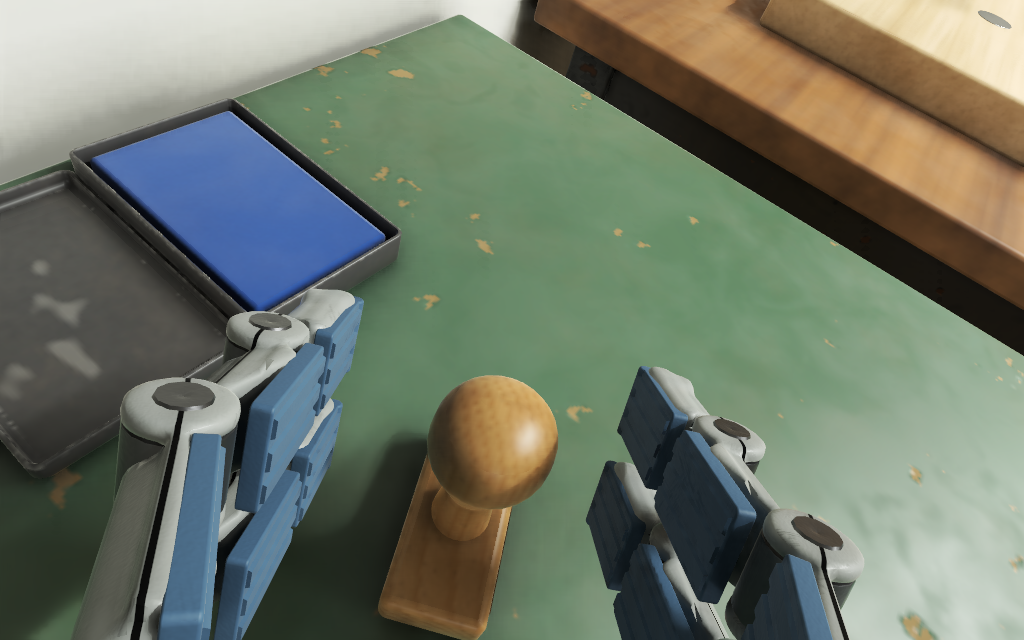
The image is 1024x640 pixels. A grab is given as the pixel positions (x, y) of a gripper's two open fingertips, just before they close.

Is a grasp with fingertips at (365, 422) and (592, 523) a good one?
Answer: Yes

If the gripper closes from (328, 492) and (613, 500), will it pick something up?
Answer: Yes

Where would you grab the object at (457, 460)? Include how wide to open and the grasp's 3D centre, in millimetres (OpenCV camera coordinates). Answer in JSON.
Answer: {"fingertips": [[385, 431], [570, 517]], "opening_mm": 53, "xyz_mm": [-9, 40, 163]}

